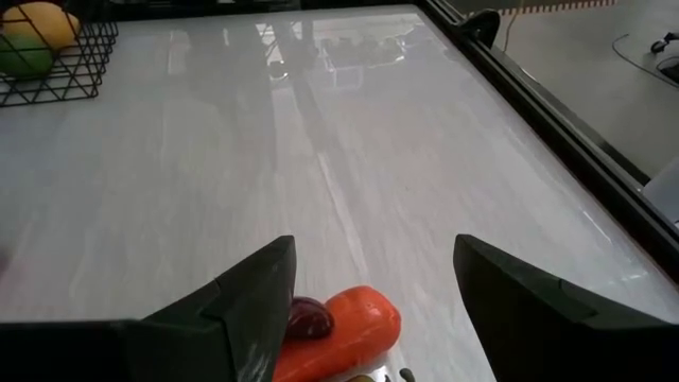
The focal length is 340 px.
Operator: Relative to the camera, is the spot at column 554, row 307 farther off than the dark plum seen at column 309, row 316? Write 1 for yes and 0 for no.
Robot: 0
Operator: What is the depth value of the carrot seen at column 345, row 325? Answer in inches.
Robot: It's 7.6 inches away.
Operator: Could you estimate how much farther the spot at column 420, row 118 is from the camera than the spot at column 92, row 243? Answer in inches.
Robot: 4.8 inches farther.
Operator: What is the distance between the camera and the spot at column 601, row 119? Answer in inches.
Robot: The camera is 74.9 inches from the spot at column 601, row 119.
